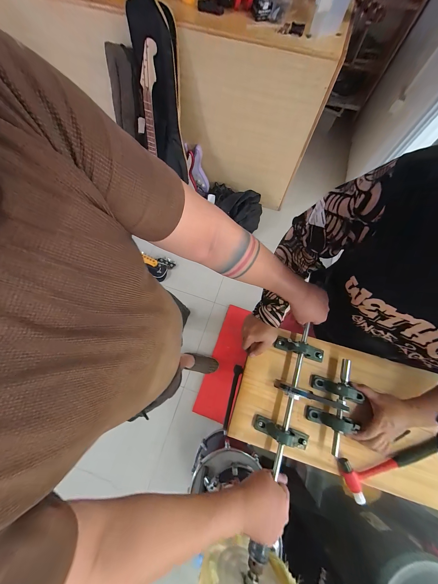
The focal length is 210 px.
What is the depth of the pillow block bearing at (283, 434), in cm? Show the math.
Edge pixels: (252, 422), (307, 445)
Physical size ≈ 13.3 cm
Size in the image = √((307 - 252)² + (445 - 422)²) = 60 px
Distance = focal length × physical size / size in the image = 210 × 13.3 / 60 = 46.5 cm
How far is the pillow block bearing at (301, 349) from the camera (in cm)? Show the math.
Edge pixels: (275, 340), (323, 356)
Physical size ≈ 12.6 cm
Size in the image = √((323 - 275)² + (356 - 340)²) = 51 px
Distance = focal length × physical size / size in the image = 210 × 12.6 / 51 = 51.9 cm
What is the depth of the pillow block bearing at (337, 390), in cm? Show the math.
Edge pixels: (310, 377), (363, 396)
Physical size ≈ 13.5 cm
Size in the image = √((363 - 310)² + (396 - 377)²) = 56 px
Distance = focal length × physical size / size in the image = 210 × 13.5 / 56 = 50.6 cm
